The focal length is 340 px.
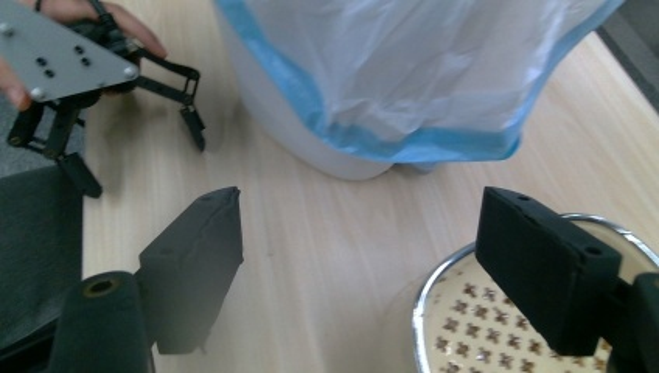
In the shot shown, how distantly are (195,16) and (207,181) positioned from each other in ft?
0.693

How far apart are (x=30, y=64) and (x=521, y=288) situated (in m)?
0.279

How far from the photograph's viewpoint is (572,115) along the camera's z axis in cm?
37.4

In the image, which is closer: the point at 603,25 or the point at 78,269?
the point at 78,269

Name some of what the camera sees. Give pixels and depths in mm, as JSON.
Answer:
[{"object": "blue-edged plastic liner", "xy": [420, 70], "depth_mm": 147}, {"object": "metal-rimmed bowl", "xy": [423, 303], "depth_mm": 155}]

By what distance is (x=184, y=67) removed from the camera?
0.284m

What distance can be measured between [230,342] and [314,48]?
0.221 meters

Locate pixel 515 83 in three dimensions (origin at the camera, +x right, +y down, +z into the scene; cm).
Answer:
(8.2, -4.5, 14.7)

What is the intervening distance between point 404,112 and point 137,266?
24.4 centimetres

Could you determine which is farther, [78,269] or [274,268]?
[78,269]

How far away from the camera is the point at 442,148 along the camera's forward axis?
18.8cm

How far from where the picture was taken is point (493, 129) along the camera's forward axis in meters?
0.164

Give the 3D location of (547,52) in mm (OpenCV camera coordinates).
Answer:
(97, -59, 149)

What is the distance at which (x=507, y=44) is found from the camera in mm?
138

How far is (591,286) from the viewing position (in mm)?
66

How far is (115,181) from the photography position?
304 millimetres

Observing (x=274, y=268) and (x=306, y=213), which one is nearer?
(x=274, y=268)

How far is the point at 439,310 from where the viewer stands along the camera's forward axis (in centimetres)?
17.9
